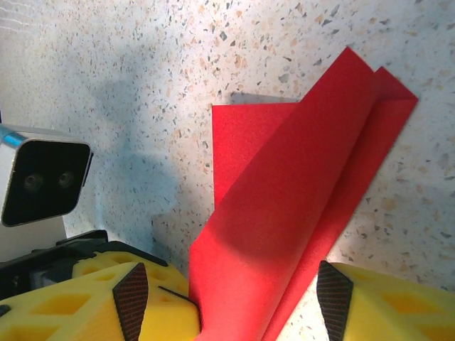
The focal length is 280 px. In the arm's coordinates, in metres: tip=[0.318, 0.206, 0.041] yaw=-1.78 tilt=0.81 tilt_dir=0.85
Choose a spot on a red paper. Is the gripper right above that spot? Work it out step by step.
Red paper: pixel (296, 166)
Spot straight below the gripper: (255, 265)
Error right in the image ≈ 0.015 m
Error up in the image ≈ 0.037 m
Image right, in the arm's axes = (cos(yaw), sin(yaw)) = (cos(-1.78), sin(-1.78)) = (-0.208, -0.978)
Image up, in the arm's axes = (-sin(yaw), cos(yaw)) = (0.978, -0.208)
Move = error right × image right + error up × image up = 0.015 × (-0.208, -0.978) + 0.037 × (0.978, -0.208) = (0.033, -0.022) m
New position = tip + move = (0.318, 0.206) + (0.033, -0.022) = (0.351, 0.184) m
Length of the move = √(0.033² + (-0.022)²) = 0.040 m
Lined up (within 0.02 m)? 0.040 ≥ 0.02, so no
